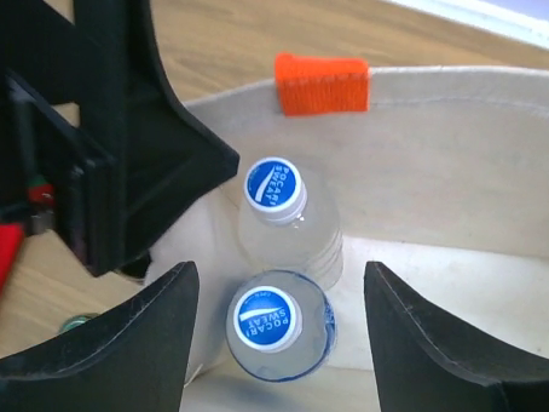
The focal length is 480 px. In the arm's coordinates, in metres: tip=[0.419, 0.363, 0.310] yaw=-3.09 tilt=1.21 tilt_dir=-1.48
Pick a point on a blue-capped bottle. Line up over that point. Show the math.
Blue-capped bottle: pixel (279, 330)
Where the gripper would land: (303, 307)
Gap right in the picture ≈ -0.011 m
Gap up in the picture ≈ -0.010 m
Picture right, in the arm's axes = (cos(yaw), sin(yaw)) = (cos(-3.09), sin(-3.09)) = (-0.999, -0.052)
Picture up, in the arm's axes = (-sin(yaw), cos(yaw)) = (0.052, -0.999)
Move = gap right * picture right + gap up * picture up = -0.011 * (-0.999, -0.052) + (-0.010) * (0.052, -0.999) = (0.010, 0.011) m
New position = tip + move = (0.419, 0.363) + (0.010, 0.011) = (0.429, 0.374) m
Distance to move = sqrt(0.010^2 + 0.011^2) = 0.015 m
Already lined up (within 0.02 m)? 0.015 < 0.02, so yes
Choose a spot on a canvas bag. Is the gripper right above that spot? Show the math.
Canvas bag: pixel (513, 160)
Where the gripper would land: (303, 307)
Gap right in the picture ≈ 0.113 m
Gap up in the picture ≈ 0.078 m
Picture right, in the arm's axes = (cos(yaw), sin(yaw)) = (cos(-3.09), sin(-3.09)) = (-0.999, -0.052)
Picture up, in the arm's axes = (-sin(yaw), cos(yaw)) = (0.052, -0.999)
Move = gap right * picture right + gap up * picture up = 0.113 * (-0.999, -0.052) + 0.078 * (0.052, -0.999) = (-0.109, -0.084) m
New position = tip + move = (0.419, 0.363) + (-0.109, -0.084) = (0.310, 0.279) m
Distance to move = sqrt((-0.109)^2 + (-0.084)^2) = 0.138 m
Lined up (within 0.02 m)? 0.138 >= 0.02, so no
